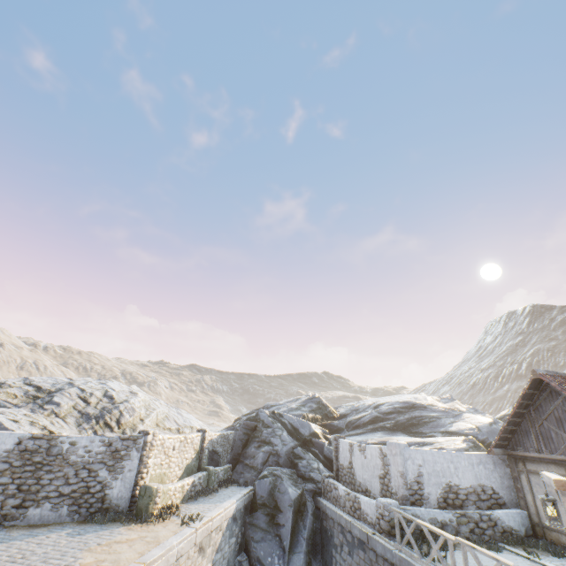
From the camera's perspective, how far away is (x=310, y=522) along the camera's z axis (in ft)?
50.3

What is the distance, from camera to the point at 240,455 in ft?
68.8

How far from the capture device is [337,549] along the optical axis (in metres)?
13.3

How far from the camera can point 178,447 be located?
15.5m

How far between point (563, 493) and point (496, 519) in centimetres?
812

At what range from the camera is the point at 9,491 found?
420 inches

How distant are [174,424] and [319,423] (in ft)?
42.8

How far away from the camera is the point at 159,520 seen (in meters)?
11.3

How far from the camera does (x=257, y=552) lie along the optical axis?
47.8 ft

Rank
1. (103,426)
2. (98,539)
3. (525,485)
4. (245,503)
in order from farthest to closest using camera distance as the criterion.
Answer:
(103,426)
(245,503)
(525,485)
(98,539)

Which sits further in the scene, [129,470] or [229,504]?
[229,504]

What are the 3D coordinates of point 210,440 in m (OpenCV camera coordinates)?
(-4.95, 10.84, 19.44)

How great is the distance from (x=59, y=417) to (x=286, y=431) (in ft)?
47.6

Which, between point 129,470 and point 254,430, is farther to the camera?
point 254,430

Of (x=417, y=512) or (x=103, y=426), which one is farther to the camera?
(x=103, y=426)

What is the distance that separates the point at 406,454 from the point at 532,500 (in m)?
4.83

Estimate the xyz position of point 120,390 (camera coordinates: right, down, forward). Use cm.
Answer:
(-1351, 895, 2356)

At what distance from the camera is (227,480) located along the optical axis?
19.3 meters

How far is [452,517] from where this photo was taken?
437 inches

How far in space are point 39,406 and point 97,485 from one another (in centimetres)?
935

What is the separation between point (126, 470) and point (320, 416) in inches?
763

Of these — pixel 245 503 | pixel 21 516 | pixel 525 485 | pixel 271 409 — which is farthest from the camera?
pixel 271 409

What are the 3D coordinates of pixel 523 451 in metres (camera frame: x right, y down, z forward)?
(9.82, 6.89, 11.57)
